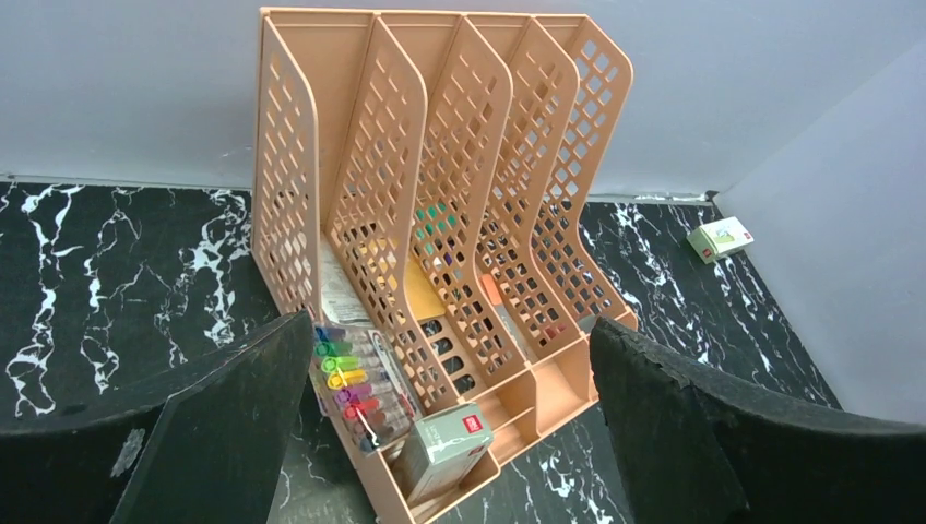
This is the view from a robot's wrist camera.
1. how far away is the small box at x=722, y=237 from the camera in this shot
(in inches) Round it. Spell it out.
thirty-one inches
